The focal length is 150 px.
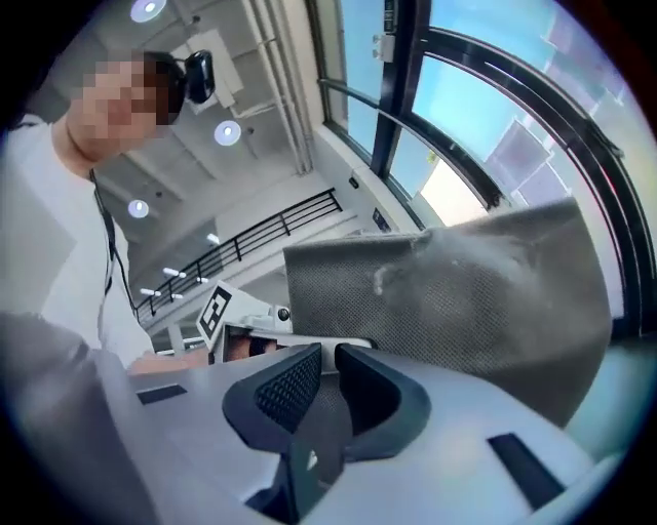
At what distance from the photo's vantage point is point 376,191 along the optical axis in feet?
6.805

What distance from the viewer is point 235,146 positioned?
109.33 inches

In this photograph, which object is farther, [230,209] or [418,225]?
[230,209]

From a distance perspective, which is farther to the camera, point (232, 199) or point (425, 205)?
point (232, 199)

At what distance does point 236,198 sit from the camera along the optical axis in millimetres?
3865

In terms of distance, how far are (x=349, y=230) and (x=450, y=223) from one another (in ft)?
6.248

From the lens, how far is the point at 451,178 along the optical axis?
1.112 meters

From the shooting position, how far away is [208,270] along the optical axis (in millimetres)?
3274

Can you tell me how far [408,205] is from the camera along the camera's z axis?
75.35 inches

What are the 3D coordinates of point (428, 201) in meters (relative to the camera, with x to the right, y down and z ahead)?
(1.203, -0.788, 1.566)

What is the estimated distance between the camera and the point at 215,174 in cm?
308.7

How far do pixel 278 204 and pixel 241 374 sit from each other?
411.8 cm

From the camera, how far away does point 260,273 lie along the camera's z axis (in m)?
3.023

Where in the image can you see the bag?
(482,298)

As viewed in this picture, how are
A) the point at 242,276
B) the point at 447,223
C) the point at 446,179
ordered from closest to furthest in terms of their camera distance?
the point at 446,179, the point at 447,223, the point at 242,276

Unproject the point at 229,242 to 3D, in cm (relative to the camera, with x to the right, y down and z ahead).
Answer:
(-241.2, -62.9, 344.9)

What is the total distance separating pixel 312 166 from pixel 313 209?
1.413 meters

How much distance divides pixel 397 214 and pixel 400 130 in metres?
1.050
